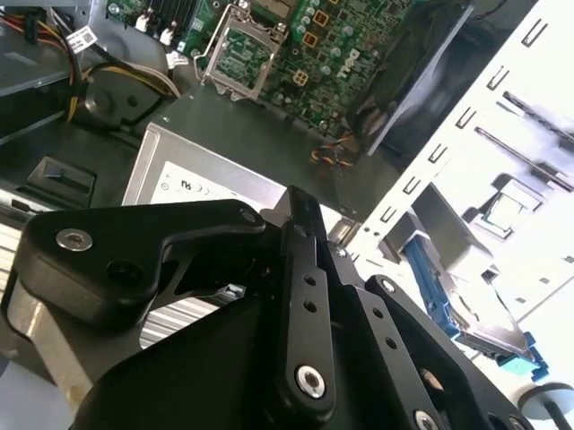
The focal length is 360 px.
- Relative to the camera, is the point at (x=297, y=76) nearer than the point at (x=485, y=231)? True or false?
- True.
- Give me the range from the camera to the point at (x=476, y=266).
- Depth: 26.6 cm.
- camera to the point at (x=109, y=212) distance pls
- Around 8.4 cm.
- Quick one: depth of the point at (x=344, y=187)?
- Looks like 26.8 cm.
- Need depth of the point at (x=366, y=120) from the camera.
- About 23.6 cm.
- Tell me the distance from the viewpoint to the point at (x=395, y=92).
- Close to 21.3 cm.
